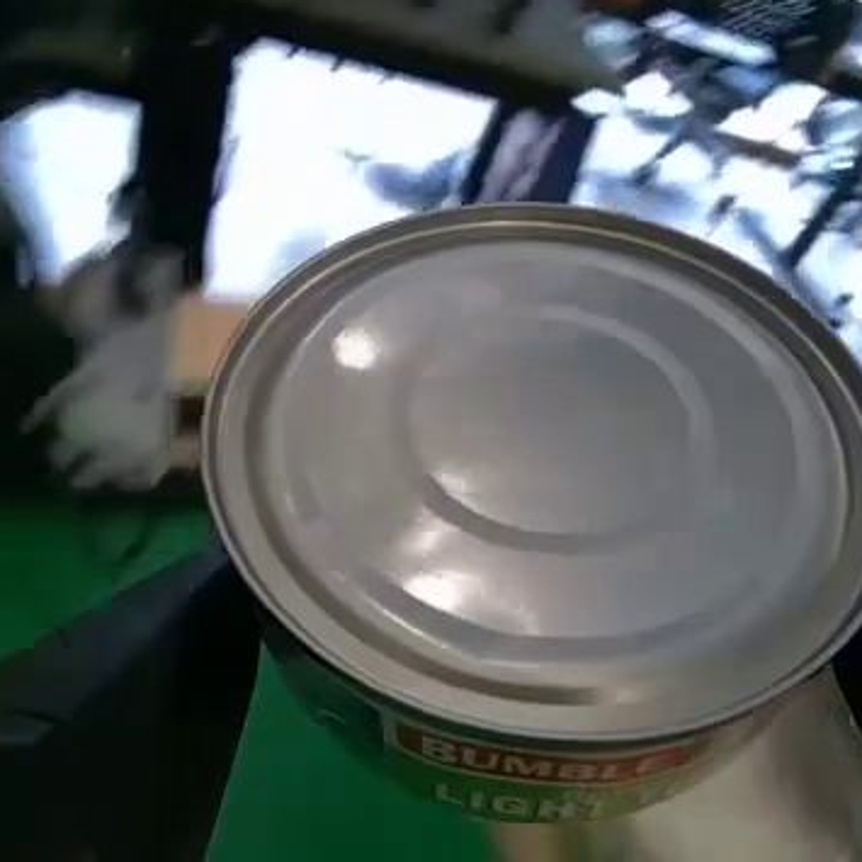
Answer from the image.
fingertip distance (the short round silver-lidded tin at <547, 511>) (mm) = 23
